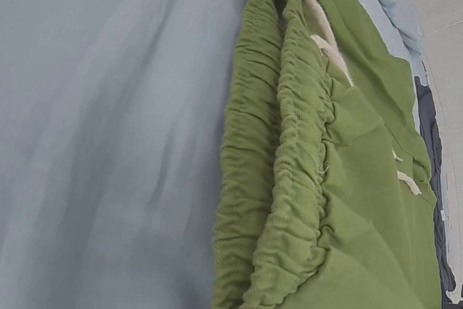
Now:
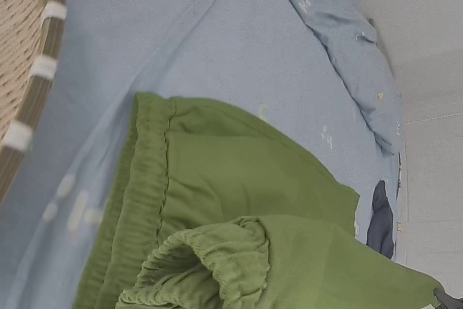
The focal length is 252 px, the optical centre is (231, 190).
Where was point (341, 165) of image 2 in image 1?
[384, 37]
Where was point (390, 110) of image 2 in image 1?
[408, 8]
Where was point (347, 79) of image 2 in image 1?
out of view
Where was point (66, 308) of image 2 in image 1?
[223, 0]
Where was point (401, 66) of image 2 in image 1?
out of view
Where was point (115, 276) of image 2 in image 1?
out of view
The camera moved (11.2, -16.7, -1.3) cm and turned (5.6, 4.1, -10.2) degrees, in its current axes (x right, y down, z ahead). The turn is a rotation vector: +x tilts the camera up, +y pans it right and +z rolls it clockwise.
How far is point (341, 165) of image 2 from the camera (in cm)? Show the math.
Same point in image 1: (384, 37)
Lens distortion: too large to triangulate
Estimated depth ≈ 49.5 cm
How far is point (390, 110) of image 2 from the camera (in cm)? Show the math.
Same point in image 1: (408, 8)
Lens distortion: too large to triangulate
Estimated depth ≈ 71.3 cm
